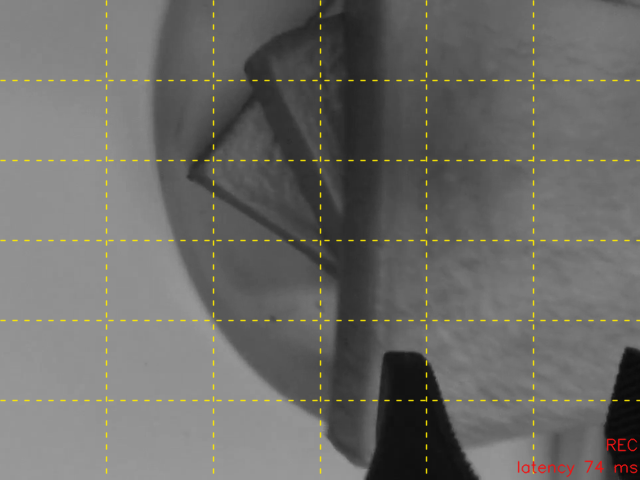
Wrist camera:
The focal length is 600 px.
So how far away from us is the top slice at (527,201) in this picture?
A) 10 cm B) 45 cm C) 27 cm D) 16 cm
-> D) 16 cm
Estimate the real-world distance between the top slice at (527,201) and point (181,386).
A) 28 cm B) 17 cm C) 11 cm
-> C) 11 cm
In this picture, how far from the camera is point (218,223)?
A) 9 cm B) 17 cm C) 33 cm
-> B) 17 cm
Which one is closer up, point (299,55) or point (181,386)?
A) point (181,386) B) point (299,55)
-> B) point (299,55)
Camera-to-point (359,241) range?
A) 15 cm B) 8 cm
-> A) 15 cm
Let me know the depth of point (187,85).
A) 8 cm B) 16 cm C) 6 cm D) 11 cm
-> B) 16 cm
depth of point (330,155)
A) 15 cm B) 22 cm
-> A) 15 cm
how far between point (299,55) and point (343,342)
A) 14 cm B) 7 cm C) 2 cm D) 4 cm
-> B) 7 cm
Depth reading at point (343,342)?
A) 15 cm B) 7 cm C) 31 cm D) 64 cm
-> A) 15 cm
